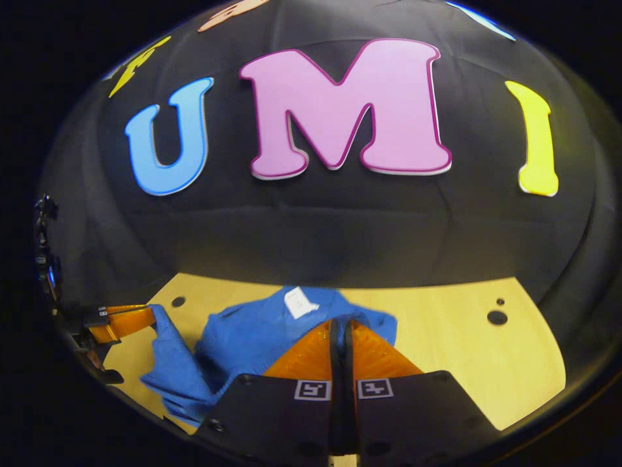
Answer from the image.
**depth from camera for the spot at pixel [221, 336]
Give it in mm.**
387 mm

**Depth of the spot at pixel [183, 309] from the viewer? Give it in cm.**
49.9 cm

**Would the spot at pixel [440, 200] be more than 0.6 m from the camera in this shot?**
Nope

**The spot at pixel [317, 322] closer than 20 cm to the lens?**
Nope

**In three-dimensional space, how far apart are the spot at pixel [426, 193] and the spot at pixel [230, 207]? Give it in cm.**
41.7 cm

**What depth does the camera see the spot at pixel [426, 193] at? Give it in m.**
0.333 m

